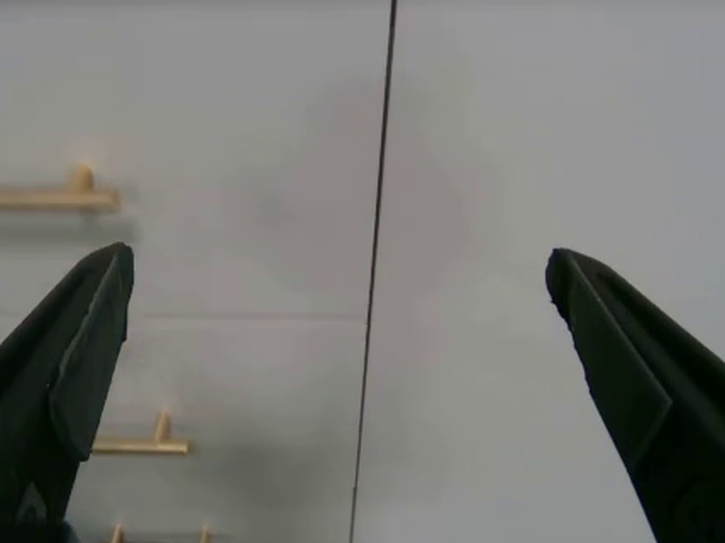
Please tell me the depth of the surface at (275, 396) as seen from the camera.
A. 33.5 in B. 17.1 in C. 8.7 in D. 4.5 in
B. 17.1 in
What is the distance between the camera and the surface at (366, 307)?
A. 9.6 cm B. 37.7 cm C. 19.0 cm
B. 37.7 cm
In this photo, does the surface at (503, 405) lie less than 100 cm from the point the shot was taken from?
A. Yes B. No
A. Yes
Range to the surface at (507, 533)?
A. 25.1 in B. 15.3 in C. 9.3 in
A. 25.1 in
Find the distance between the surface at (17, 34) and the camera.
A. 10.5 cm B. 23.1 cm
B. 23.1 cm
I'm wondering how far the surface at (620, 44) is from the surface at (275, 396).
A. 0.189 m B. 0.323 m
B. 0.323 m
